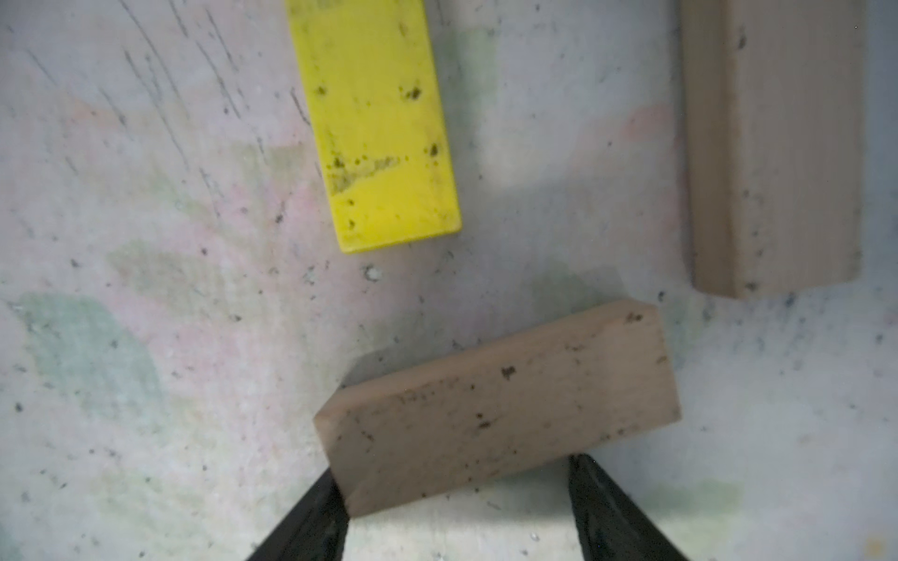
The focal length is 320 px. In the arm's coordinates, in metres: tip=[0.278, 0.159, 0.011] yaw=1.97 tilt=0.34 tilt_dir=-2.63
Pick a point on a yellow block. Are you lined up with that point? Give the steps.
Yellow block: at (360, 41)
Spot straight below the gripper: (455, 468)
Gap right in the image ~ -0.021 m
Gap up in the image ~ 0.103 m
Image right, in the arm's axes = (cos(yaw), sin(yaw)) = (cos(1.97), sin(1.97)) = (-0.389, 0.921)
Image up, in the arm's axes = (-sin(yaw), cos(yaw)) = (-0.921, -0.389)
Move = gap right * image right + gap up * image up = -0.021 * (-0.389, 0.921) + 0.103 * (-0.921, -0.389) = (-0.087, -0.059) m
Goal = tip + move = (0.278, 0.159) + (-0.087, -0.059) = (0.191, 0.100) m
Length of the move = sqrt((-0.087)**2 + (-0.059)**2) = 0.105 m
Lined up (within 0.02 m)? 0.105 >= 0.02, so no
